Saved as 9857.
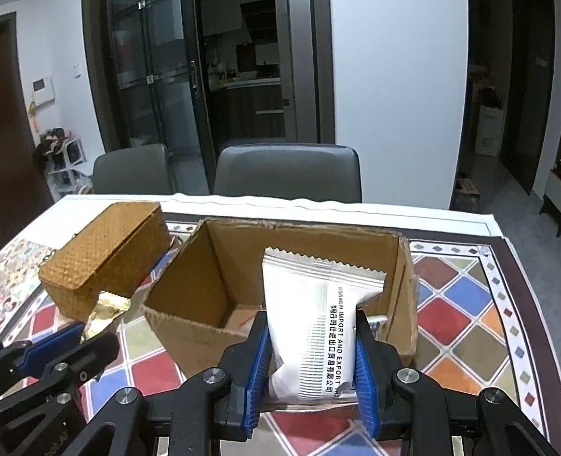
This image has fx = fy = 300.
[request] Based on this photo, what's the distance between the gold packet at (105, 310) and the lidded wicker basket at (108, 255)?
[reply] approx. 12.3 inches
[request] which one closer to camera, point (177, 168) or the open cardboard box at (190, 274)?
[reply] the open cardboard box at (190, 274)
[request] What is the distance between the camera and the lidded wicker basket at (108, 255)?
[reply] approx. 16.6 inches
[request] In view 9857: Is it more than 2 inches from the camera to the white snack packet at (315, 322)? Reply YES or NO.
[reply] YES
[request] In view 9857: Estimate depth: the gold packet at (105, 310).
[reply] approx. 6.2 inches
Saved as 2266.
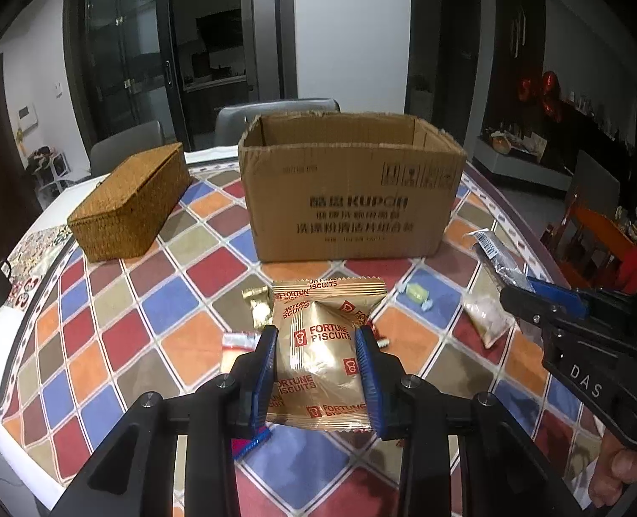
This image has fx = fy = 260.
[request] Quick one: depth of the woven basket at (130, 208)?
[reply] approx. 11.8 inches
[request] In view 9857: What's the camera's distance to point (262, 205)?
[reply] approx. 26.9 inches
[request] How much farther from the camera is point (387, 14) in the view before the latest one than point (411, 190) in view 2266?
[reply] 27.1 inches
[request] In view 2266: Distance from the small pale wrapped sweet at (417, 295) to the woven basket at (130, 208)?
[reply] approx. 15.8 inches
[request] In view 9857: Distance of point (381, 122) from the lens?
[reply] approx. 48.1 inches
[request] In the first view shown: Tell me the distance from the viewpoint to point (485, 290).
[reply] approx. 15.1 inches
